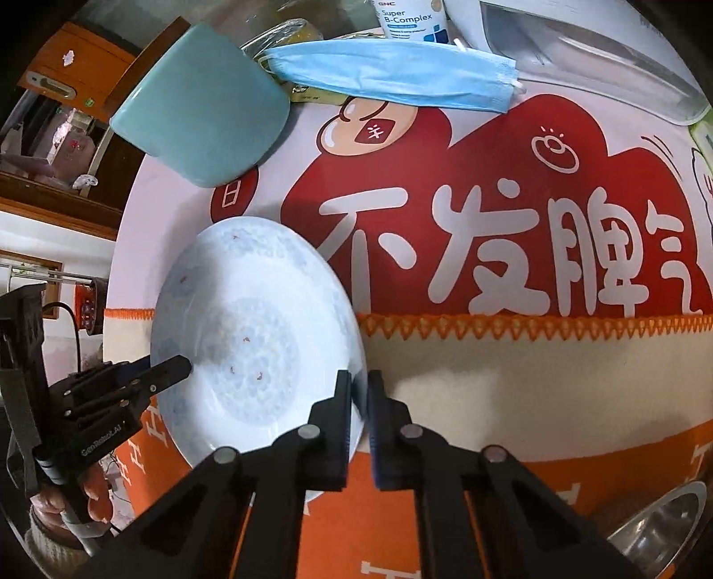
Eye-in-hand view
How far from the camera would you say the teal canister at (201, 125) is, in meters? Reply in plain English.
Seen from the camera, the teal canister at (201, 125) lies at a depth of 0.131 m.
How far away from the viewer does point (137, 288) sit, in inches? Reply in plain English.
Point (137, 288) has a depth from the camera of 9.6 in.
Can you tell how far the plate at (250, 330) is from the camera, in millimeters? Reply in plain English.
In camera coordinates, the plate at (250, 330) has a depth of 163 mm.
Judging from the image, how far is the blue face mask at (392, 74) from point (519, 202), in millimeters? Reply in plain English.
Measured point to point, the blue face mask at (392, 74) and point (519, 202) are 113 mm apart.
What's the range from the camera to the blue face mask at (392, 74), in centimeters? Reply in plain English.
The camera is separated from the blue face mask at (392, 74) by 12.6 cm.
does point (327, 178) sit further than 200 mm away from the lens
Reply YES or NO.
NO.
